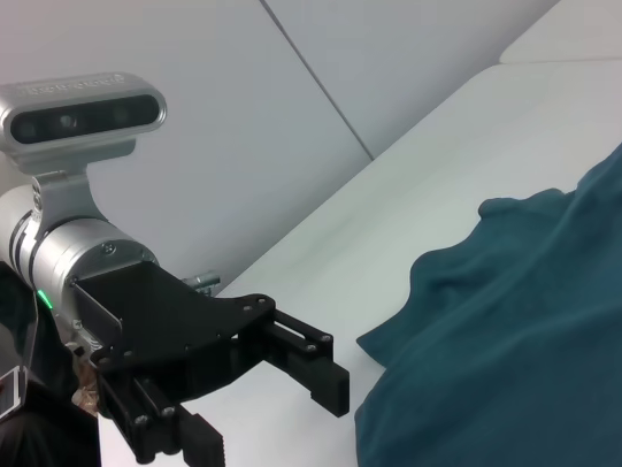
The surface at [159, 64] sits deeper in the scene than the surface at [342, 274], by four inches.
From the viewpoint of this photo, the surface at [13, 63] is twenty-eight inches away.
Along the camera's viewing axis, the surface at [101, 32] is twenty-nine inches out.
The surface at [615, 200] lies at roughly eighteen inches from the camera.
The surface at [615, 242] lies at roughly seventeen inches from the camera.
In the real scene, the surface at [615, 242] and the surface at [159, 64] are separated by twenty inches, point to point.
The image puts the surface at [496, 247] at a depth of twenty inches.
